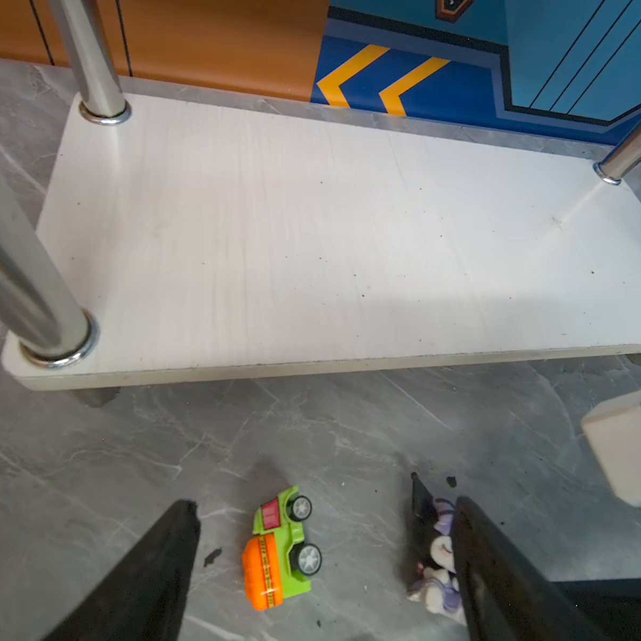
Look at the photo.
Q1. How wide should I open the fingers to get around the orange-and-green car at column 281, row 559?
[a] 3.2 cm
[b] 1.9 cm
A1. [a] 3.2 cm

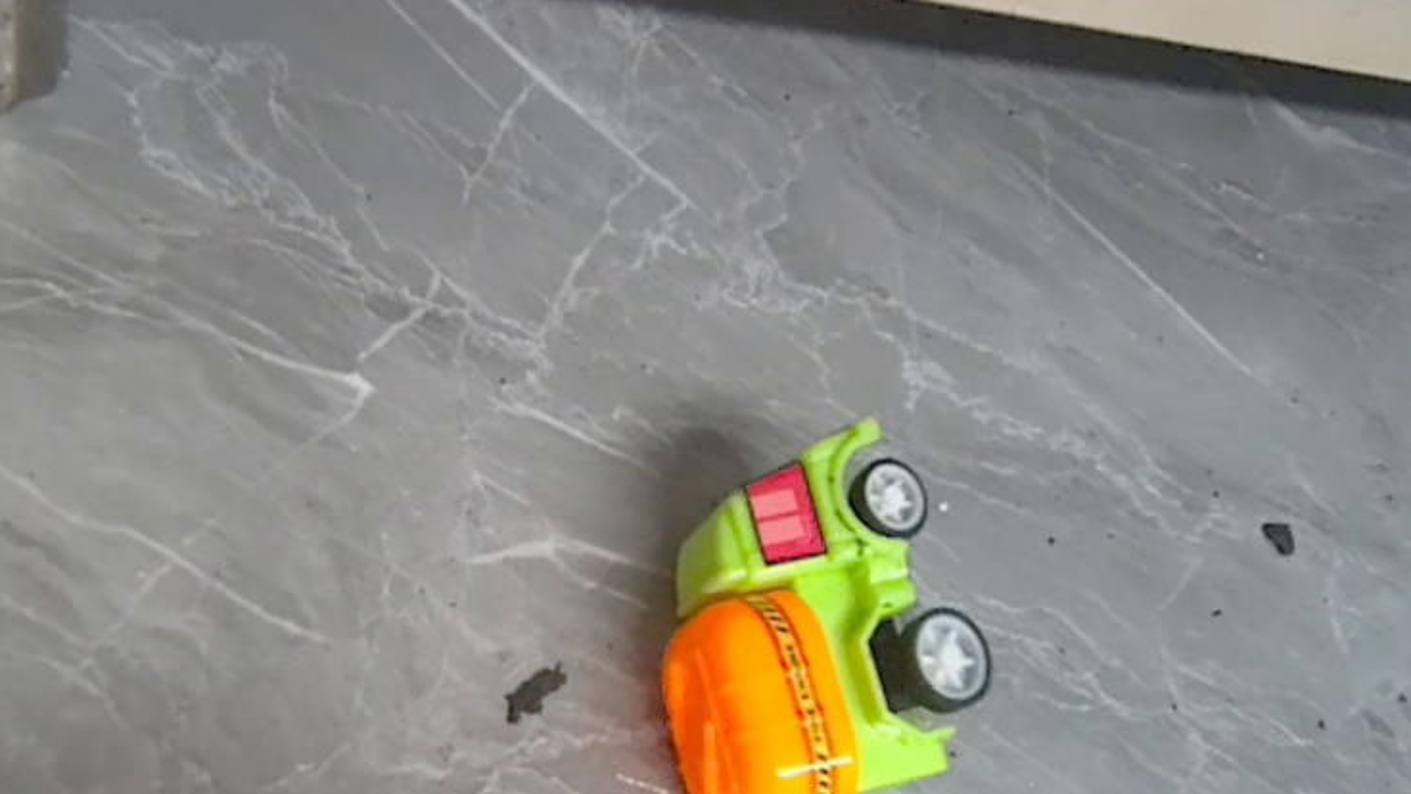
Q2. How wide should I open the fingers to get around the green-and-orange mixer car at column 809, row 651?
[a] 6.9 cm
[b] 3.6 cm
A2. [b] 3.6 cm

